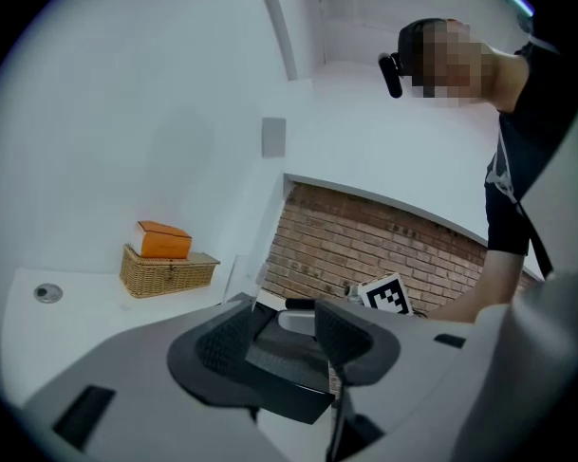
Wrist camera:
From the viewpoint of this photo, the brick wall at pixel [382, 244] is 750 millimetres away.
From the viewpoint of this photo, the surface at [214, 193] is 540 millimetres away.
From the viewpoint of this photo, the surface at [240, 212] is 740 millimetres away.
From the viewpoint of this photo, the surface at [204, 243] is 560 millimetres away.
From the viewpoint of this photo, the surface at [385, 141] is 703 millimetres away.
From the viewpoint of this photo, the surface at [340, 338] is 65 millimetres away.
